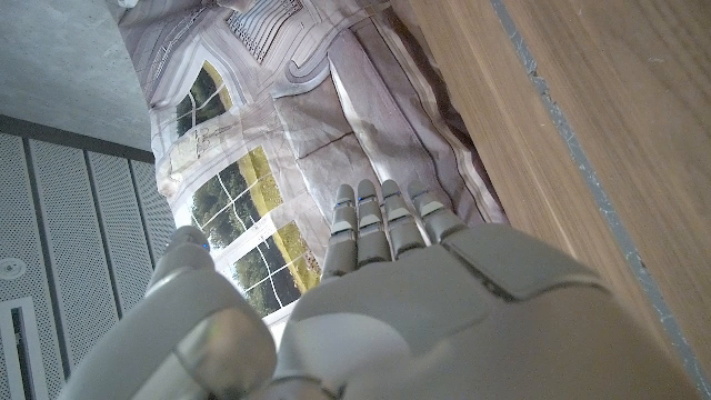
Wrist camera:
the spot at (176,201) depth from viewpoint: 26.4 inches
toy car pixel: No toy car visible
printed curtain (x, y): (278,145)
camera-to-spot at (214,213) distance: 24.5 inches
